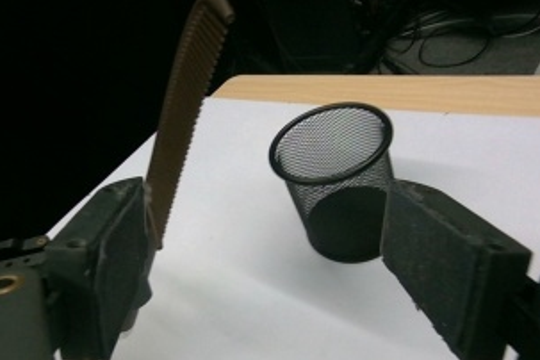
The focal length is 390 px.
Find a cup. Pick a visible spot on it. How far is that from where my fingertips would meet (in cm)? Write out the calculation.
Where the fingertips would meet: pixel (261, 202), depth ≈ 11.2 cm
Cup: pixel (330, 161), depth ≈ 32.0 cm
Ahead = object depth − fingertip depth = 32.0 − 11.2 = 20.8 cm
Right of the fingertips ≈ 7.3 cm
Down from the fingertips ≈ -2.1 cm
Straight-line distance = √(ahead² + right² + down²) = √(20.8² + 7.3² + (-2.1)²) = 22.1 cm
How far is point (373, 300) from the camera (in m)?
0.283
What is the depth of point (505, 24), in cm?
152.8
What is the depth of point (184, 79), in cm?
15.5
